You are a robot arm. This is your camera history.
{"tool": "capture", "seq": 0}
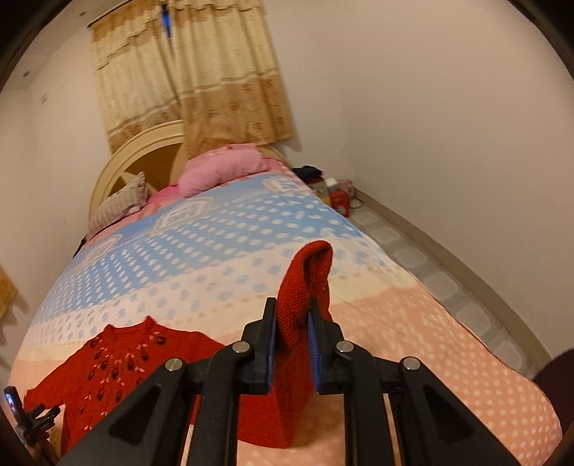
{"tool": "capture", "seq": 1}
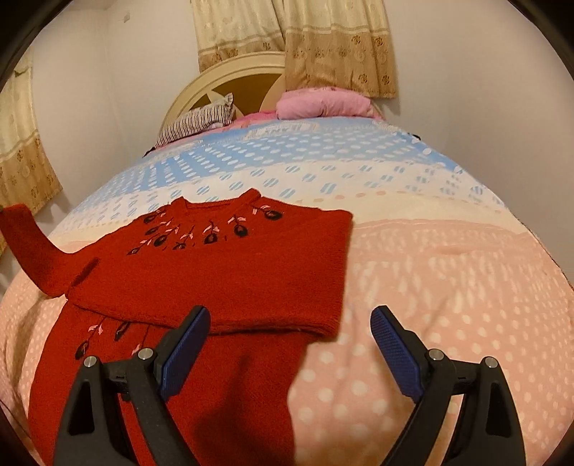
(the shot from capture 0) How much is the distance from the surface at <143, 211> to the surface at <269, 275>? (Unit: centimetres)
120 cm
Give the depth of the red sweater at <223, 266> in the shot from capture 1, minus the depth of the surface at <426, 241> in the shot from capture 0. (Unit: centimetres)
-103 cm
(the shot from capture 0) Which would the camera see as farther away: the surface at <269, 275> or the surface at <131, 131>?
The surface at <131, 131>
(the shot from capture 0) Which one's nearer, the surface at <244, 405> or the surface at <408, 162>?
The surface at <244, 405>
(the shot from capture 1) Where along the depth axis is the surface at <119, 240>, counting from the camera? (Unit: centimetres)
31 cm
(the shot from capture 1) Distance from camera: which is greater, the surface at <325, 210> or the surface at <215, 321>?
The surface at <325, 210>
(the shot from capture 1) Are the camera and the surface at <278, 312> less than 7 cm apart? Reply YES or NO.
NO
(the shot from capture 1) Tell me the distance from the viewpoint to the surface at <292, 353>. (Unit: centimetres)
14 cm
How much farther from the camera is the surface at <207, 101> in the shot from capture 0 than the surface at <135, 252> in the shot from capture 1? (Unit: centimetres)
102 cm
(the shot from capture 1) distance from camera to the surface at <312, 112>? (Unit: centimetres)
102 cm
